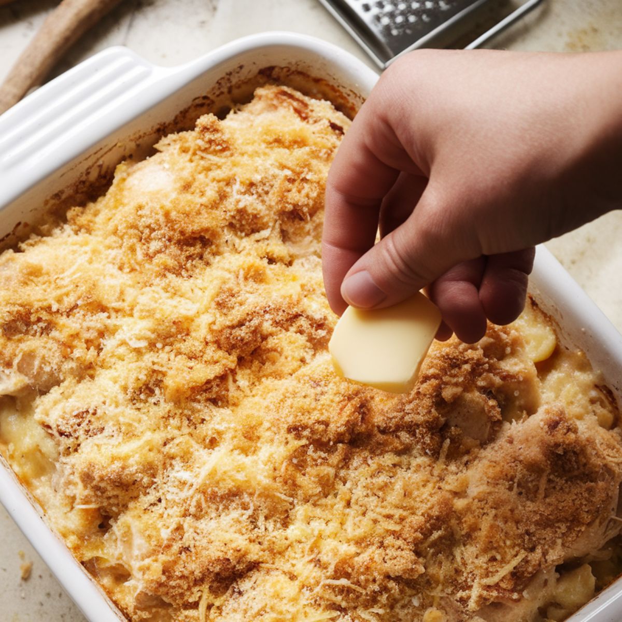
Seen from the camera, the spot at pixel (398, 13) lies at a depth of 43.3 cm.
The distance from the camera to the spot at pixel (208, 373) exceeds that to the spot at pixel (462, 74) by 5.6 cm.
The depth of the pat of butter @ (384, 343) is 31.0 cm.
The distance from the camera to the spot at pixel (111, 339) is 34.4 cm.
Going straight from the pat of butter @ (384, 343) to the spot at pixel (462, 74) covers 8.4 cm.
